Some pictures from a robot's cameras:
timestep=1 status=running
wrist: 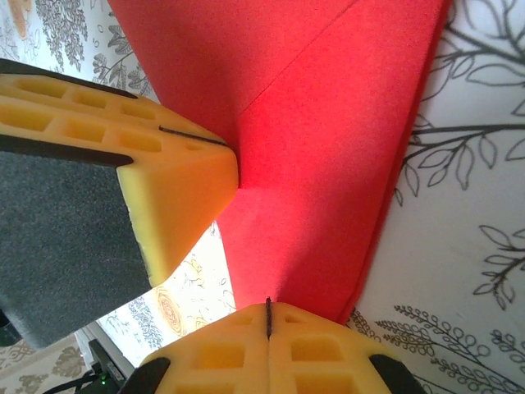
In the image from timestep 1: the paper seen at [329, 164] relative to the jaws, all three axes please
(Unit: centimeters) Go 1.3 centimetres to the right, 4.8 centimetres up and 0.2 centimetres back.
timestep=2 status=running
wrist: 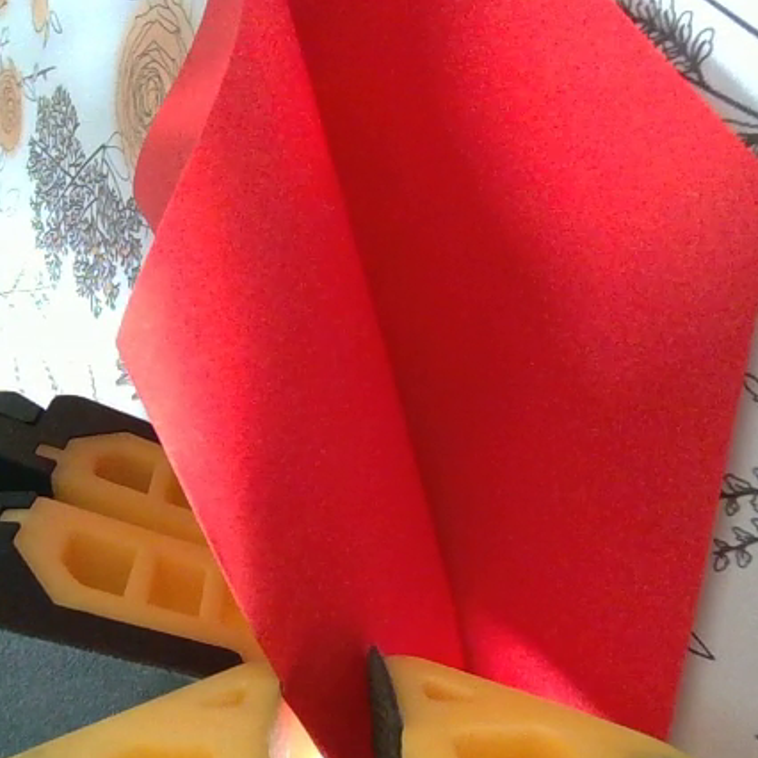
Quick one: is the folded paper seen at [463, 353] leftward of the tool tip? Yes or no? no
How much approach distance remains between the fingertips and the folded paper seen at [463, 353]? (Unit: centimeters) I'd say 2.4 centimetres.
